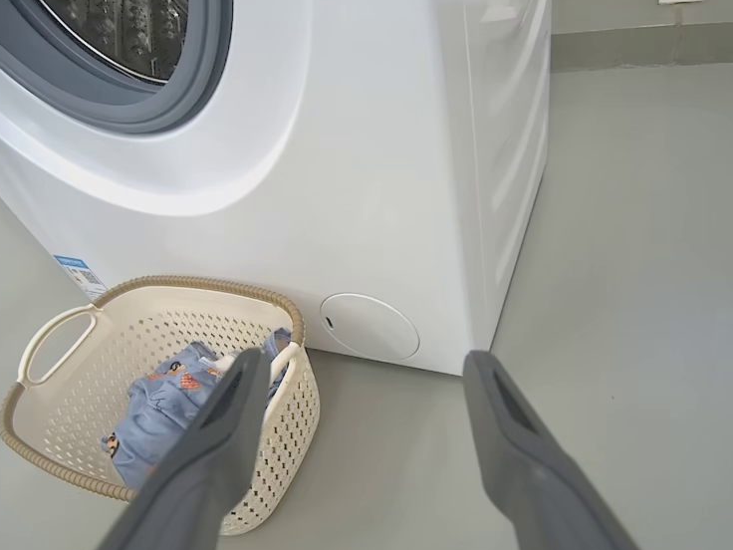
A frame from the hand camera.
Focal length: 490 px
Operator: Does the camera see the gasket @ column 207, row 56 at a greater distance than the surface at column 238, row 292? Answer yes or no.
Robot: No.
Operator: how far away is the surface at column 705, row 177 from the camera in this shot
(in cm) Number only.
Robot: 66
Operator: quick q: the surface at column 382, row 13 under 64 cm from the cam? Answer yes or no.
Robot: Yes.
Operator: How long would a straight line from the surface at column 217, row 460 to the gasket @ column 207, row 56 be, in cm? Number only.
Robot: 35
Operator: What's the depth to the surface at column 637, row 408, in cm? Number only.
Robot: 45
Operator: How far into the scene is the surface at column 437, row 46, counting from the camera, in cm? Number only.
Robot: 28
